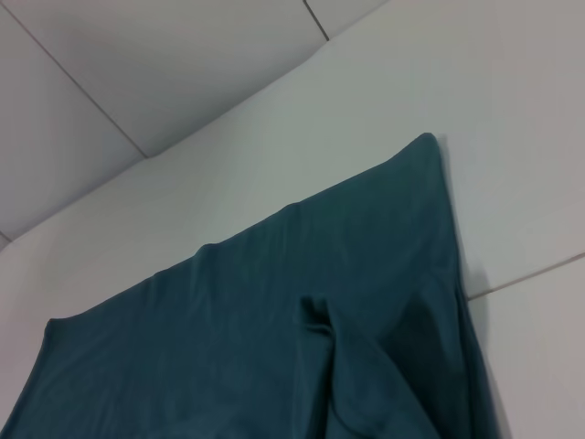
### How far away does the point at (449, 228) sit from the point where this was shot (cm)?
41.8 centimeters

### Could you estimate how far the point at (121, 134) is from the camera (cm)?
98.6 centimeters

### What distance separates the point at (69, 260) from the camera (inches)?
34.4 inches

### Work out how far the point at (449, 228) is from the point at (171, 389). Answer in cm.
27.3 centimeters

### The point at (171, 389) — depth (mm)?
485 millimeters

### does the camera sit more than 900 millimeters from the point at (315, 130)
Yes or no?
No

